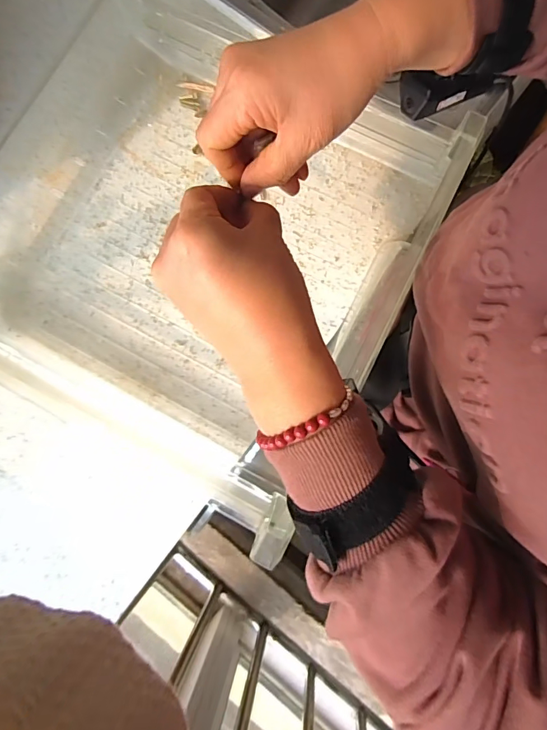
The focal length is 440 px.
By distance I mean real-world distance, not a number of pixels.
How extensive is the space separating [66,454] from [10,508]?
6.5cm

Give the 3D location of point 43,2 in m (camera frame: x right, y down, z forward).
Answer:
(-0.261, -0.417, 0.455)

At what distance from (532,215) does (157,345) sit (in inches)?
13.79

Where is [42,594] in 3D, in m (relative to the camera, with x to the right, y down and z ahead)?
(-0.192, 0.183, 0.448)

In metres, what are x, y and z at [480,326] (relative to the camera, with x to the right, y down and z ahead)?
(0.116, -0.025, 0.233)

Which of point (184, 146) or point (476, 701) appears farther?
point (184, 146)

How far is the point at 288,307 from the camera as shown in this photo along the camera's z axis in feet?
0.723

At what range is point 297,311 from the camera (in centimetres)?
22.3

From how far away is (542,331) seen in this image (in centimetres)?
19.9

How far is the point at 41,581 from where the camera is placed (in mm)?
453

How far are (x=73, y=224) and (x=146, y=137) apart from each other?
0.392 ft

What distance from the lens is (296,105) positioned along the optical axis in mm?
212

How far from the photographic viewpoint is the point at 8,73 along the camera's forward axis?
46.2cm

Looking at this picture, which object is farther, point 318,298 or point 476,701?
point 318,298

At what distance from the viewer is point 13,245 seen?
1.512ft

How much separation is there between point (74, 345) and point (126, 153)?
0.205 metres

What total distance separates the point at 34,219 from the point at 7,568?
12.78 inches

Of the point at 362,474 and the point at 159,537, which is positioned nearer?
the point at 362,474

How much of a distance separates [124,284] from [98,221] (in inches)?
2.93

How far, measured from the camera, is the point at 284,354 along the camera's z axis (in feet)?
0.717

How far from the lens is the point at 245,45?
212 millimetres
